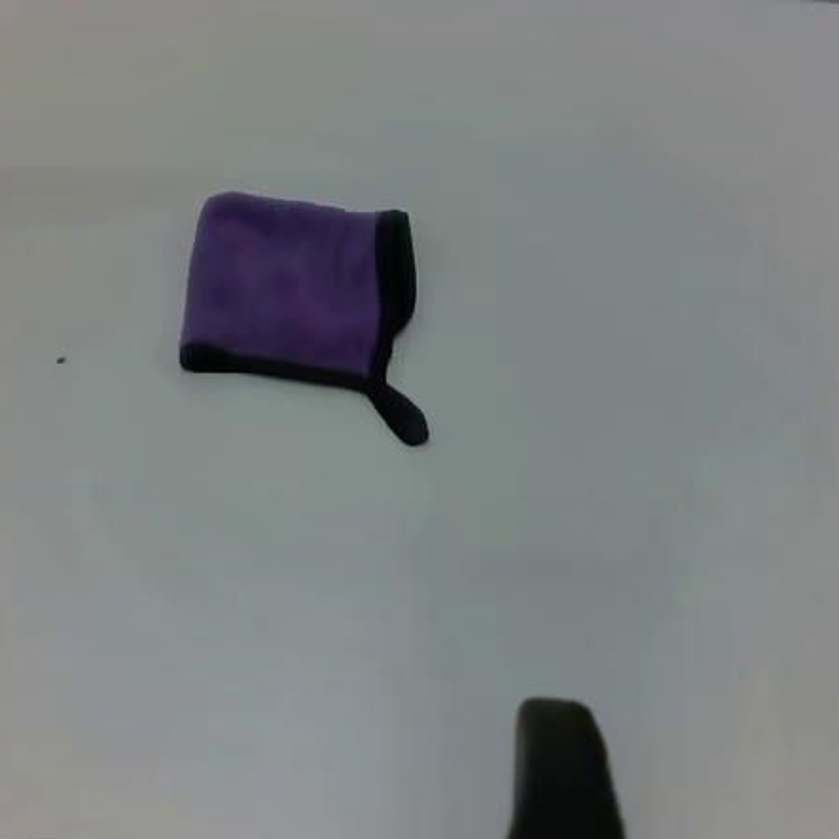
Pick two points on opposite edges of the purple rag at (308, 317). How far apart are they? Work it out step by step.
True size ≈ 11.3 cm
Edges: (187, 304), (401, 327)
Size in the image = √((401 - 187)² + (327 - 304)²) = 215 px
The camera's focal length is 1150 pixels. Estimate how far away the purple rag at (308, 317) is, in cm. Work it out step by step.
Distance = focal length × true size / size in the image = 1150 × 11.3 / 215 = 60.4 cm
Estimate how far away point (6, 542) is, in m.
0.541
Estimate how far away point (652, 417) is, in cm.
58.5
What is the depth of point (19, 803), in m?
0.474
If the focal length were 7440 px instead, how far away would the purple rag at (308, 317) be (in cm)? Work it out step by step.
Distance = focal length × true size / size in the image = 7440 × 11.3 / 215 = 391.0 cm
